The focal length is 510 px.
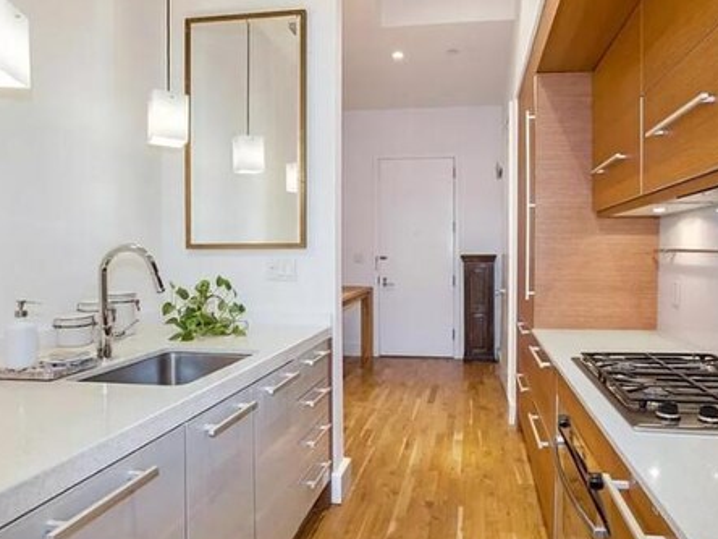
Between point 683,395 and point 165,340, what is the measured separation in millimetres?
1755

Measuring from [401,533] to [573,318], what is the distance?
1.19 metres

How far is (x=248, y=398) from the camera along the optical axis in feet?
5.07

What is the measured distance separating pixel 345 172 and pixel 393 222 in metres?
0.80

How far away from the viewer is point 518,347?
3.15 metres

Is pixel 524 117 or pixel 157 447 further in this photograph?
pixel 524 117

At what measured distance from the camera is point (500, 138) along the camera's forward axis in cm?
531

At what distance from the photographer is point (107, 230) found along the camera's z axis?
7.30 feet

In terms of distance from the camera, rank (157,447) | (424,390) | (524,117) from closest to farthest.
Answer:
(157,447)
(524,117)
(424,390)

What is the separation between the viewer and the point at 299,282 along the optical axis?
2403mm

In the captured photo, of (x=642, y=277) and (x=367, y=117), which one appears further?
(x=367, y=117)

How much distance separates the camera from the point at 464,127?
545 centimetres

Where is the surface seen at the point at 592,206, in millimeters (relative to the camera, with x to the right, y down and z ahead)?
(1059, -285, 2202)

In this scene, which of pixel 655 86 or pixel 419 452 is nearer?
pixel 655 86

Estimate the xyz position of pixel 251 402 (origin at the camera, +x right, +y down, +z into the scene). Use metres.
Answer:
(-0.31, 0.39, 1.55)

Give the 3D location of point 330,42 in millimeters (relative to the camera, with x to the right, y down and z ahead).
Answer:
(-126, -1056, 2352)

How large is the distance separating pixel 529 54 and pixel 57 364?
2397 millimetres

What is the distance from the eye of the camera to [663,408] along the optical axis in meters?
1.06

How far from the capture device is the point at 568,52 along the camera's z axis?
2.00 metres

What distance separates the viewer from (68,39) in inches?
79.0

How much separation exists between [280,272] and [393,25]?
88.8 inches

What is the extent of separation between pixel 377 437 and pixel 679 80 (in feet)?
8.80

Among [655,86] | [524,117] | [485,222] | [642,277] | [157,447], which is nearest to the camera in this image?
[157,447]
